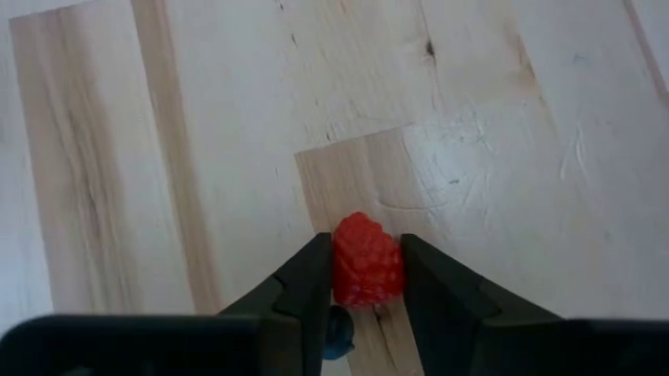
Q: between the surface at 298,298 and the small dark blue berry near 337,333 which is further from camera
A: The small dark blue berry near 337,333, by depth.
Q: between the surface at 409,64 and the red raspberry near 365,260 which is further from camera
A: The surface at 409,64, by depth.
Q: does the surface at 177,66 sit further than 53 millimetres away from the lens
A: Yes
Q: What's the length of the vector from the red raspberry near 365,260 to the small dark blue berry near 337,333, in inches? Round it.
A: Roughly 1 inch in a straight line.
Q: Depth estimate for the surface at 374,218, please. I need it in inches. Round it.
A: Approximately 4 inches.
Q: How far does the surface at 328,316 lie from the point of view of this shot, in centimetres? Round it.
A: Somewhere near 10 centimetres.
